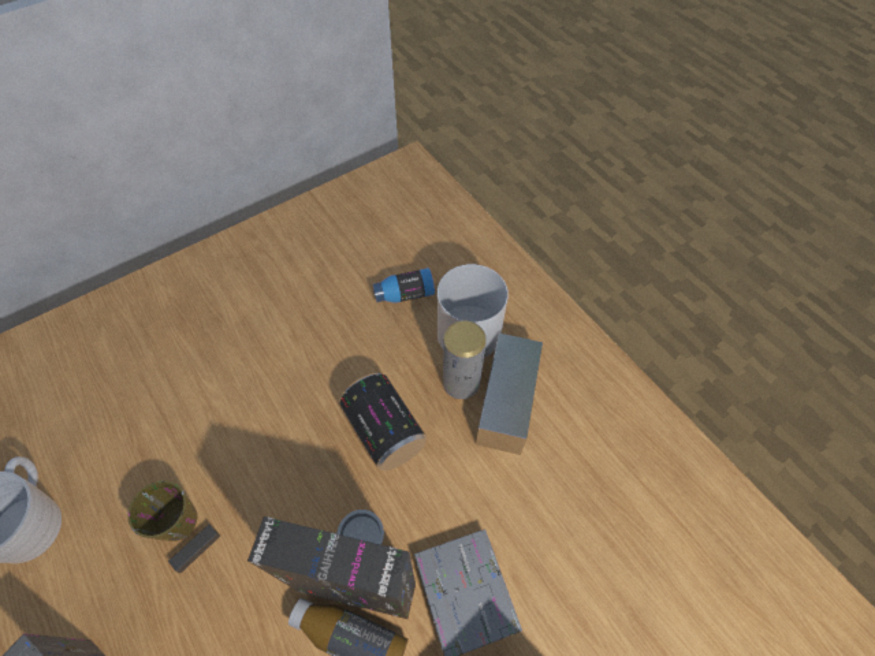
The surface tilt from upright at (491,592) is 90 deg.
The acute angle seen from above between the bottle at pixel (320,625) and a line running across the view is 22 deg.
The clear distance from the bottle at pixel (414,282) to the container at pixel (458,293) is 3.2 centimetres.
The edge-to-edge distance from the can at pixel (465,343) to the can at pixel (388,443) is 6.5 centimetres.
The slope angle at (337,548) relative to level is 0 deg.
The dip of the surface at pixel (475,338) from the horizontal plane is 2 deg.
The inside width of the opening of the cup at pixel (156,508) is 6.1 centimetres.
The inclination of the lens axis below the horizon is 59 deg.
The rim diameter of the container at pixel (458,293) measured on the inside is 9.4 centimetres.
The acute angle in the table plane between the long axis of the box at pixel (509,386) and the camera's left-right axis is 77 deg.
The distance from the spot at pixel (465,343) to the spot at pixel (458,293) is 16.5 centimetres.
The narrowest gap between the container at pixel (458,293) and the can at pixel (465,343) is 1.1 centimetres.
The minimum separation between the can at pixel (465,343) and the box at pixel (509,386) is 1.3 centimetres.
